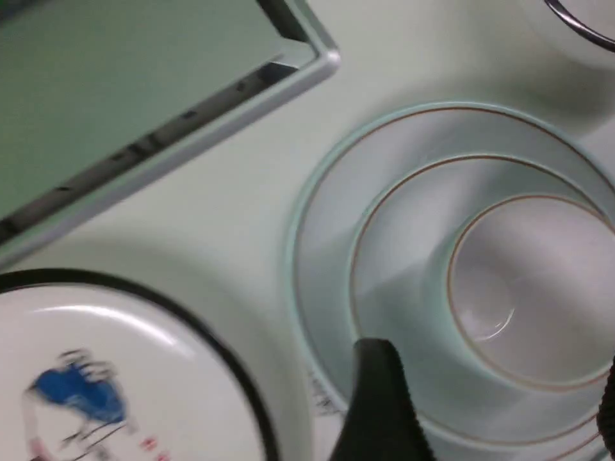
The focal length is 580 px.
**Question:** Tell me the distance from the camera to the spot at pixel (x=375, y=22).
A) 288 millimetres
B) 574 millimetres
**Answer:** A) 288 millimetres

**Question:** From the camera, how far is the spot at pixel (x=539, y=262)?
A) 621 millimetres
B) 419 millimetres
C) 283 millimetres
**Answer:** C) 283 millimetres

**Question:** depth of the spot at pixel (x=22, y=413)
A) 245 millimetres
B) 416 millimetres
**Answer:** A) 245 millimetres

